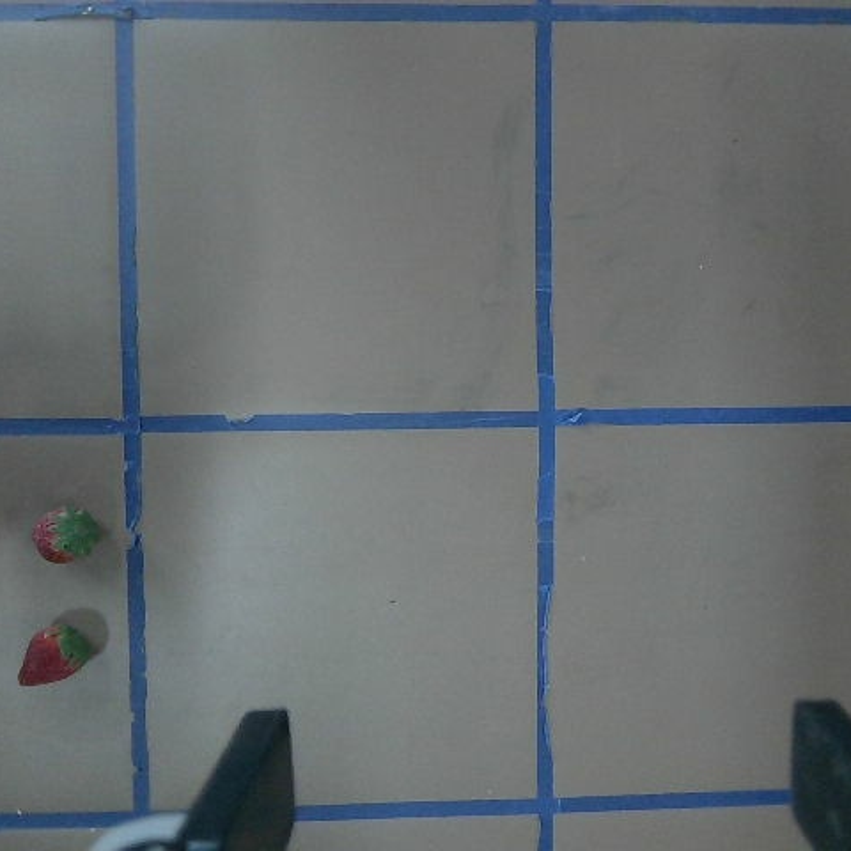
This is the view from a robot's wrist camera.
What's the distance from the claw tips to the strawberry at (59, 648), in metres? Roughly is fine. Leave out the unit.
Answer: 0.40
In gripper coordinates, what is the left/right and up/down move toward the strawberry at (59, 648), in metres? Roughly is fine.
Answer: 0.25 to the left; 0.10 down
